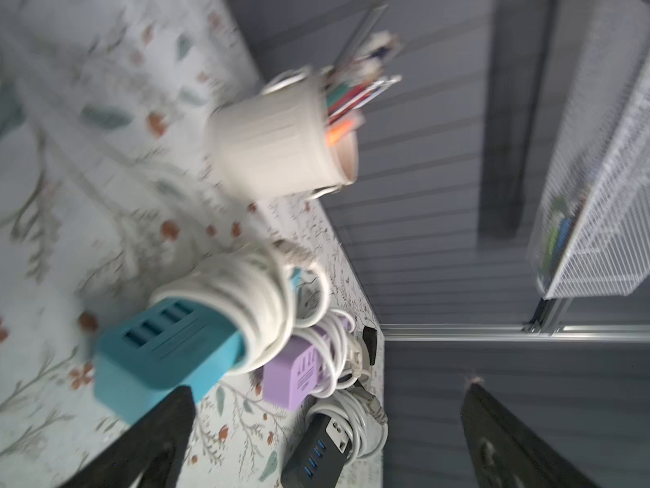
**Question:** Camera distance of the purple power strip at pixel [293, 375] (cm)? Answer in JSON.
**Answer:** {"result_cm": 24.7}

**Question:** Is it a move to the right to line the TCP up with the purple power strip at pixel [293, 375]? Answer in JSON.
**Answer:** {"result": false}

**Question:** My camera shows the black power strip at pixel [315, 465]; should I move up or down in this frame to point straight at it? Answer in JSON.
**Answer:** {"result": "down"}

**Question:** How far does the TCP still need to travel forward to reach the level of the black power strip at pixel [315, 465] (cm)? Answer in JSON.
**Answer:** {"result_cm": 9.7}

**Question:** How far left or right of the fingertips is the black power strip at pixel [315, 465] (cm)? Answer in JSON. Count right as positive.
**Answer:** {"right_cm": -1.3}

